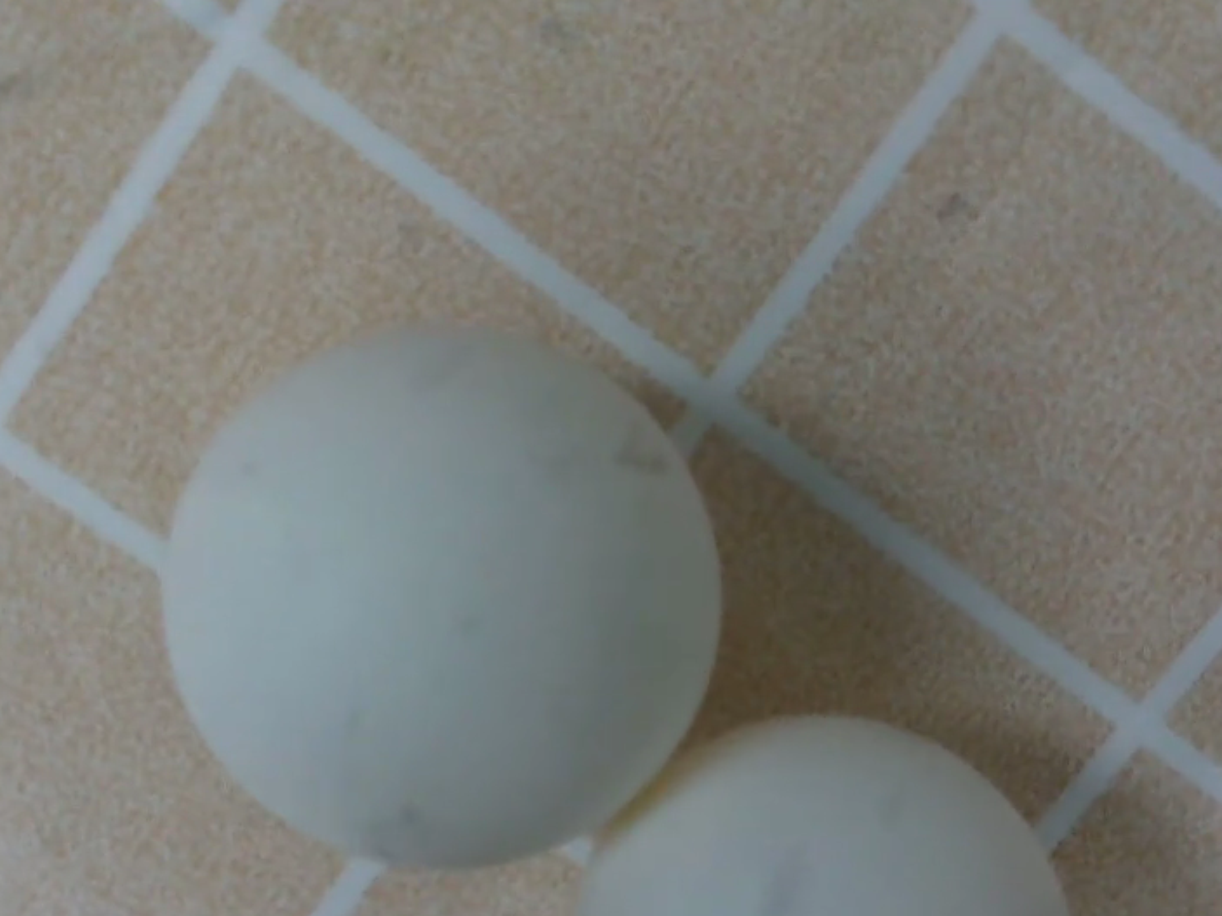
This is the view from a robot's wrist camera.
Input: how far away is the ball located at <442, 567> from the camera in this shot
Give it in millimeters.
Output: 101 millimeters
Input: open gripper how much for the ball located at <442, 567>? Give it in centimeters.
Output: 3.8 centimeters
